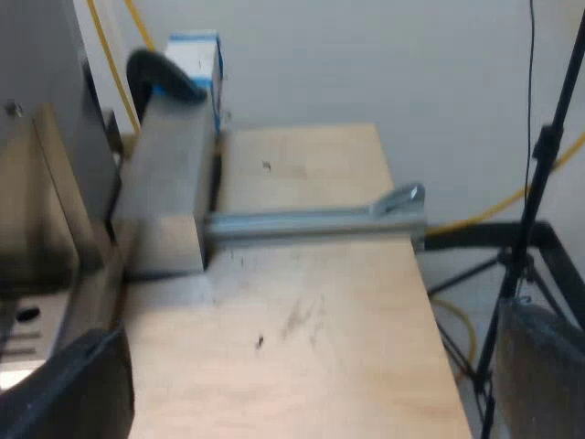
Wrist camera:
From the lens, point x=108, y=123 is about 0.71 meters away.
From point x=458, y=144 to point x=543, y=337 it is 1.41 meters.
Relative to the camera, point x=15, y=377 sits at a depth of 0.41 meters.
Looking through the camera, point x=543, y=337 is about 0.09 meters away.
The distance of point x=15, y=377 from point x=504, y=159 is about 1.33 meters.
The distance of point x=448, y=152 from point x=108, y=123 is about 0.97 meters.
